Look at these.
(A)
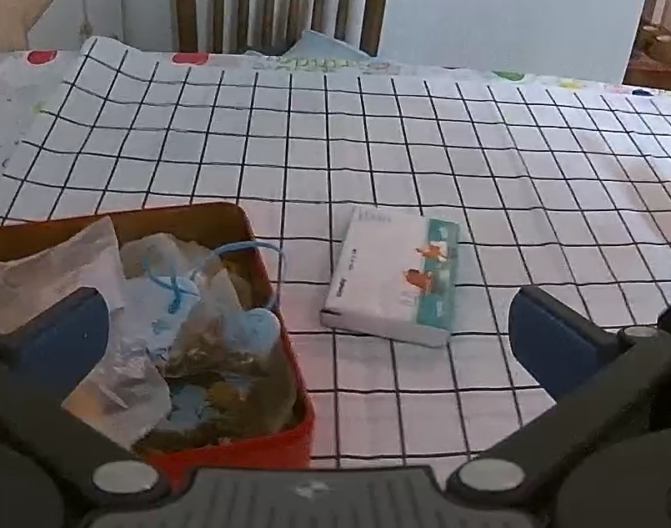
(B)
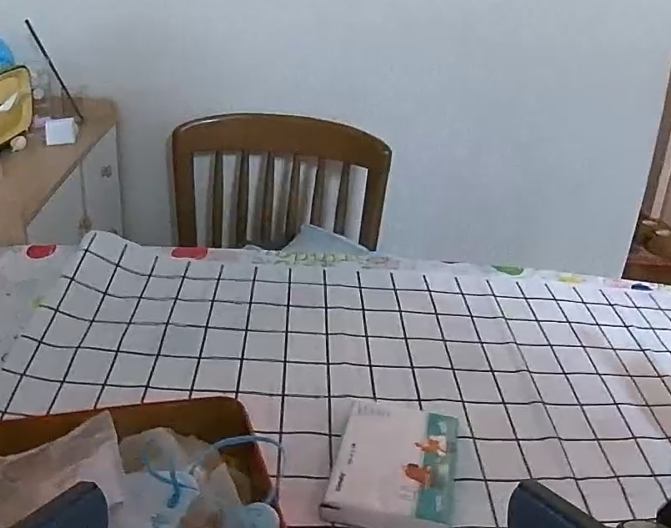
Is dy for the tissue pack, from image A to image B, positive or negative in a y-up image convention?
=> negative
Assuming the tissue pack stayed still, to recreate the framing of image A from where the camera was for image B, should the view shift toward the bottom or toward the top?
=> toward the bottom
